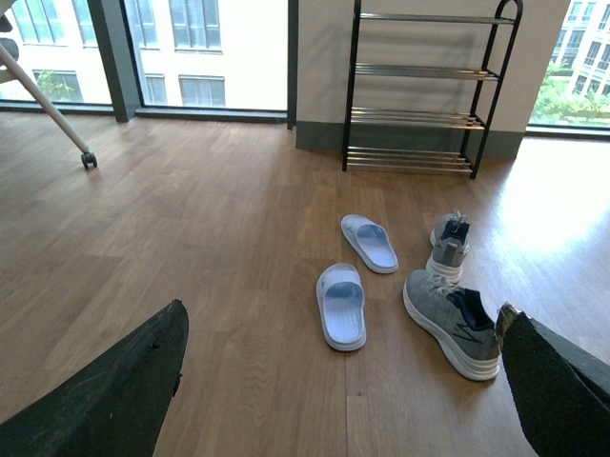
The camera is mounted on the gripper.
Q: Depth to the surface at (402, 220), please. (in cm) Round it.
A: 110 cm
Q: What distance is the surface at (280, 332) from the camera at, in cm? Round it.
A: 75 cm
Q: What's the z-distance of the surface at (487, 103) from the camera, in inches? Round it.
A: 56 in
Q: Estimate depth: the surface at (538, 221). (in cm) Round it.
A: 109 cm
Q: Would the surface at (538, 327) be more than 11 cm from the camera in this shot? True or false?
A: false
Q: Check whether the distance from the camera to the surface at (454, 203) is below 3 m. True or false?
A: true
